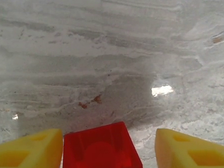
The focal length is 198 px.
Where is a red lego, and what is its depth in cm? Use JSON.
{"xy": [102, 161], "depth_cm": 8.4}
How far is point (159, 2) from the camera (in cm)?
9.0
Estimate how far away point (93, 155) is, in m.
0.09
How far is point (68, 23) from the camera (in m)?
0.09
